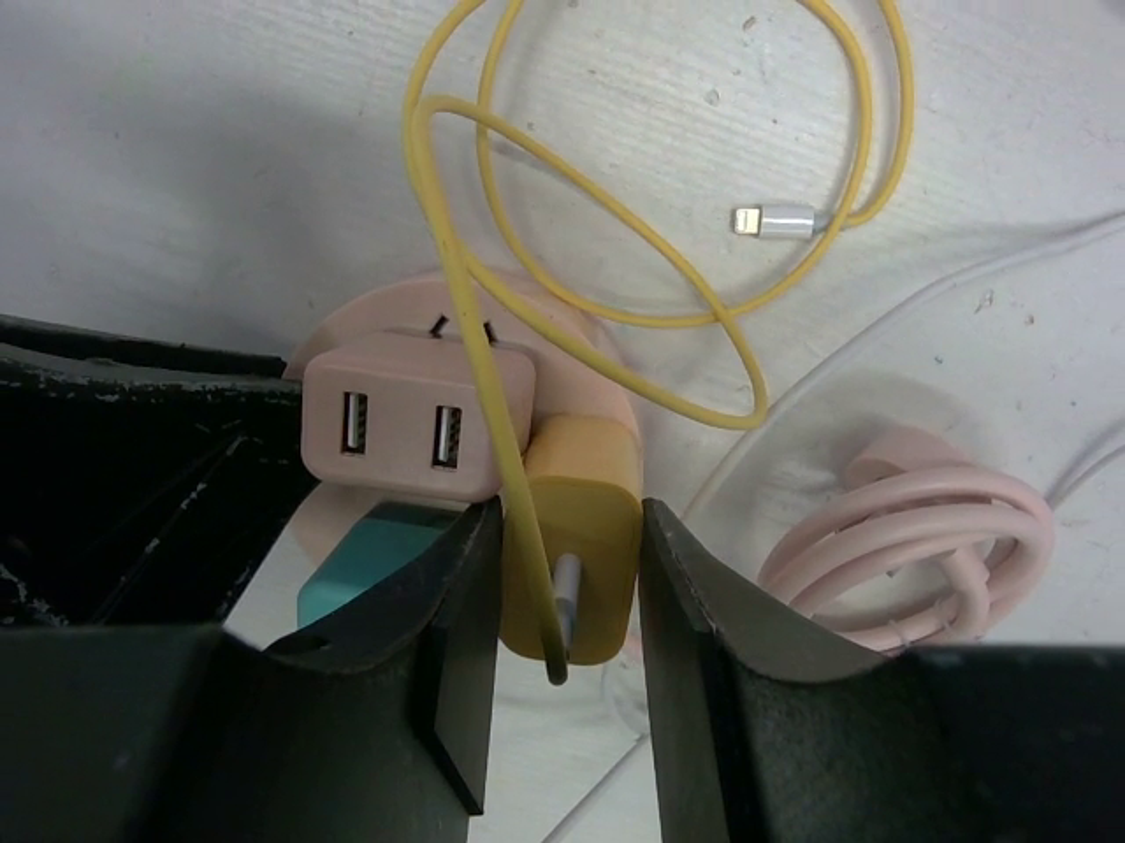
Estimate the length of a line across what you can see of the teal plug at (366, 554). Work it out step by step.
Actual size ≈ 3.7 cm
Edge pixels: (297, 609), (427, 507)
Size in the image = √((427 − 297)² + (609 − 507)²) = 165 px
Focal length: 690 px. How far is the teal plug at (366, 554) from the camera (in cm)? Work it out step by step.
Depth = focal length × actual size / size in the image = 690 × 3.7 / 165 = 15.5 cm
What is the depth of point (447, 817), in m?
0.088
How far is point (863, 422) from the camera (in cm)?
20.9
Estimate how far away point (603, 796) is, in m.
0.264
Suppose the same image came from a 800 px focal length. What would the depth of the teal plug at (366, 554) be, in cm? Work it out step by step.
Depth = focal length × actual size / size in the image = 800 × 3.7 / 165 = 17.9 cm
